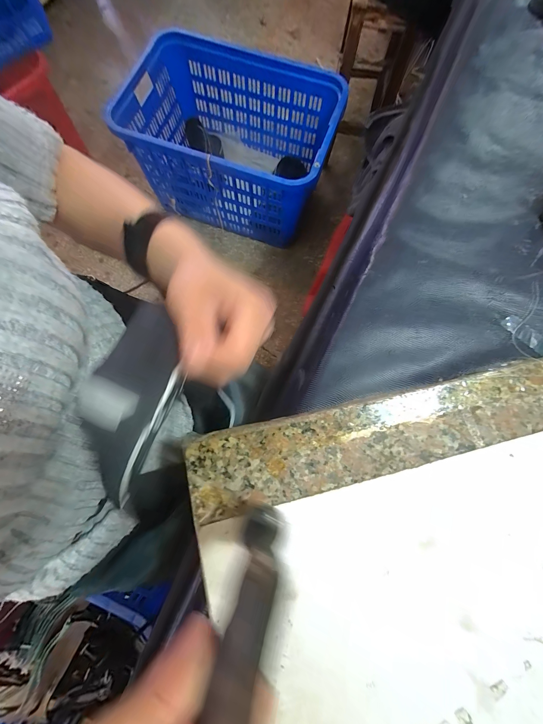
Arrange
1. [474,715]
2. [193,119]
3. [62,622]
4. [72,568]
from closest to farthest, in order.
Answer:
1. [474,715]
2. [72,568]
3. [62,622]
4. [193,119]

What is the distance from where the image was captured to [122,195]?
0.794 feet

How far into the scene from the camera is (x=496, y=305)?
0.255 meters

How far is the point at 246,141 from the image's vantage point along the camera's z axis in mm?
1090

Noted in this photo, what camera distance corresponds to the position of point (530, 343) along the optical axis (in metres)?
0.251

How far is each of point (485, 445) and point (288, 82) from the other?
1172 mm

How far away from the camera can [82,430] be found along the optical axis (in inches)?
7.82

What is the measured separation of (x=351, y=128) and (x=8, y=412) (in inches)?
48.91

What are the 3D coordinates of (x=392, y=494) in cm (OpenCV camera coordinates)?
(9.2, 10.1, 20.7)

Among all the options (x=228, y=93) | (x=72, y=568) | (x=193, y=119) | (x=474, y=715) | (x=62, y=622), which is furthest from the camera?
(x=193, y=119)

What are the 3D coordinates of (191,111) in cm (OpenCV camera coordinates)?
(-30.4, -95.6, 104.3)

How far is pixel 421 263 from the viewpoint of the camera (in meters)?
0.267

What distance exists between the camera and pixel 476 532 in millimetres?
204

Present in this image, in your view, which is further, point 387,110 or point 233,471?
point 387,110

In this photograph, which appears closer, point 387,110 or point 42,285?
point 42,285

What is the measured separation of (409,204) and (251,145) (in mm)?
1096

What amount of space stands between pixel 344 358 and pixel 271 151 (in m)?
1.188

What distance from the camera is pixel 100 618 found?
61.9cm

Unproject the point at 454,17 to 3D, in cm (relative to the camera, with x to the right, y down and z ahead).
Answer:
(30.9, -58.1, 46.0)

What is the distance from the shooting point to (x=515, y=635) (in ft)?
0.616

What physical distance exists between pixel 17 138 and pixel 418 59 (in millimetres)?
1719

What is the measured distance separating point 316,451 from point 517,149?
39.7 centimetres

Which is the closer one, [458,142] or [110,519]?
[110,519]
